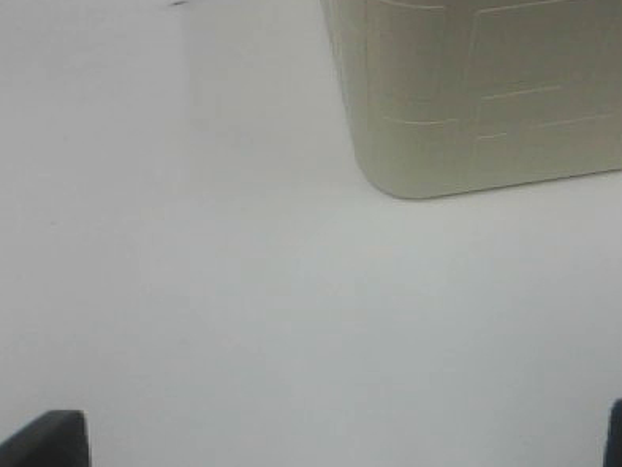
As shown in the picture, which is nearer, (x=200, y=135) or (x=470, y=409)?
(x=470, y=409)

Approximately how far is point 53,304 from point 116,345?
0.130 feet

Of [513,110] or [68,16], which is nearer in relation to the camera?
[513,110]

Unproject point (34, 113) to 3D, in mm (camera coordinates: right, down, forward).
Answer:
(-152, -66, 446)

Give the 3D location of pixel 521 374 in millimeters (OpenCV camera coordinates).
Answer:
(93, 62, 344)

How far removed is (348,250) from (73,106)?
180mm

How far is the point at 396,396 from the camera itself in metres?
0.342

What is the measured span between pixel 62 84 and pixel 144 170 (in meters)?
0.082

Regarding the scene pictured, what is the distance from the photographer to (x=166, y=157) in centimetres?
42.5

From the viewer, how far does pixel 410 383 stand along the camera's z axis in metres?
0.345

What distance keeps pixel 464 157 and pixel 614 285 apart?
93 millimetres

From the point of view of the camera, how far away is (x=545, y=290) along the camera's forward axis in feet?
1.205

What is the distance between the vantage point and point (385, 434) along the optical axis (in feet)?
1.093

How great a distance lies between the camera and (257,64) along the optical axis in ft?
1.512

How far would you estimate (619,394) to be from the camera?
33.6cm

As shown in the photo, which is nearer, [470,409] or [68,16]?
[470,409]

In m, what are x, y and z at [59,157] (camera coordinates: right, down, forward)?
(-0.133, -0.040, 0.428)

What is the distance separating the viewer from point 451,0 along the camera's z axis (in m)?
0.276

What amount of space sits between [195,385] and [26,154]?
168 mm

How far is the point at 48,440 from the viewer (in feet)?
0.344

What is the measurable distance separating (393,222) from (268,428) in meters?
0.121
